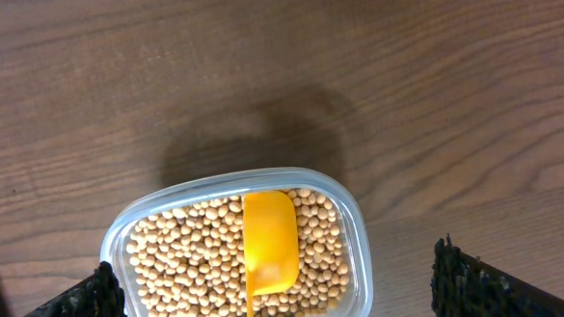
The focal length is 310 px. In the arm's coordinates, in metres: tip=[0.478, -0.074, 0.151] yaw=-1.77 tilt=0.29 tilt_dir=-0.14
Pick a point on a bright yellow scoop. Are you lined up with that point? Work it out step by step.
Bright yellow scoop: at (269, 218)
Where the gripper would land: (268, 207)
Error right in the picture ≈ 0.001 m
Error up in the picture ≈ -0.006 m
Picture right, in the arm's axes = (cos(yaw), sin(yaw)) = (cos(-1.77), sin(-1.77)) = (-0.198, -0.980)
Picture up, in the arm's axes = (-sin(yaw), cos(yaw)) = (0.980, -0.198)
Move = error right × picture right + error up × picture up = 0.001 × (-0.198, -0.980) + (-0.006) × (0.980, -0.198) = (-0.006, 0.000) m
Target = tip + move = (0.478, -0.074) + (-0.006, 0.000) = (0.472, -0.074) m
Length of the move = √((-0.006)² + 0.000²) = 0.006 m
Lined up (within 0.02 m)? 0.006 < 0.02, so yes
